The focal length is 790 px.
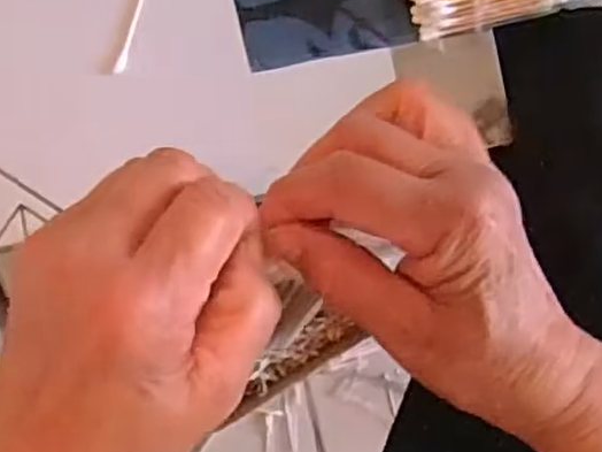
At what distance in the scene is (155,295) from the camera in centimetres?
21.8

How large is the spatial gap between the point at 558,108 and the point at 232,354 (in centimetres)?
28.1

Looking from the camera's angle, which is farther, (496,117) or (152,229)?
(496,117)

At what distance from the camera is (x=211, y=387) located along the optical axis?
24.1cm

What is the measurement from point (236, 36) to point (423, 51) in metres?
0.100

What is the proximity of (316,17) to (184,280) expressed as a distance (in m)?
0.243

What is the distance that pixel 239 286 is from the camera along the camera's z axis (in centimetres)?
25.2

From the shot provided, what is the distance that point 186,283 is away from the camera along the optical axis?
224 mm

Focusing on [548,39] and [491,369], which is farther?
[548,39]

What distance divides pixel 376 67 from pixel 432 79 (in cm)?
3.1

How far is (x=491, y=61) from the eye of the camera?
0.422 meters

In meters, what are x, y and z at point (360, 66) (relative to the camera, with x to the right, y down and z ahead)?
(0.032, -0.086, 0.423)

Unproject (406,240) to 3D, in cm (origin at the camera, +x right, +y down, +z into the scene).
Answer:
(3.3, 0.5, 24.7)

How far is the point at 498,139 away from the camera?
1.397ft

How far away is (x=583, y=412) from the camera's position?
0.254 metres

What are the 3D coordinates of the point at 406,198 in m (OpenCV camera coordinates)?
(0.033, -0.009, 0.244)

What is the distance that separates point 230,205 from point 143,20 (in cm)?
21.4

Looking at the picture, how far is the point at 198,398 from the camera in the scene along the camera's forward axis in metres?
0.238

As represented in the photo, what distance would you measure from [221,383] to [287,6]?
0.248 m

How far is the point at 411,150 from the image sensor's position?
267mm
